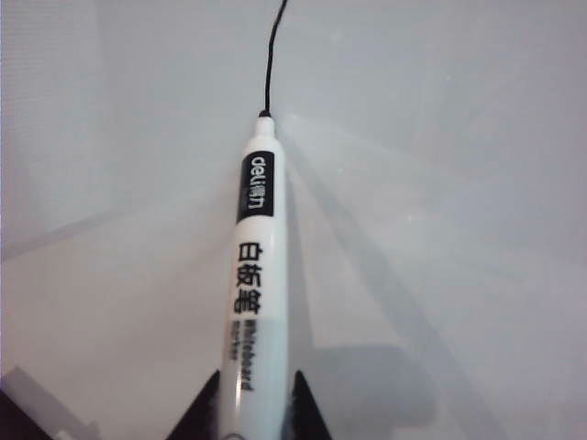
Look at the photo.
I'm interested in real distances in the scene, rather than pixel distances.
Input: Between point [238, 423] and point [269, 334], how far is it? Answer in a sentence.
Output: Taking depth into account, point [269, 334] and point [238, 423] are 0.9 in apart.
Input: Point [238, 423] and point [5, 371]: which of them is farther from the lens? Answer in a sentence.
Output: Measured from the camera, the farther of point [238, 423] and point [5, 371] is point [5, 371].
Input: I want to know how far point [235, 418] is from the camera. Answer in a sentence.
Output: The camera sees point [235, 418] at a depth of 3.2 in.
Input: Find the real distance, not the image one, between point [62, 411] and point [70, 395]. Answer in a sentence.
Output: The distance of point [62, 411] from point [70, 395] is about 1.3 in.
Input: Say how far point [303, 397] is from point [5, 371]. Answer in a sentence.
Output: distance from point [303, 397] to point [5, 371] is roughly 22.2 in
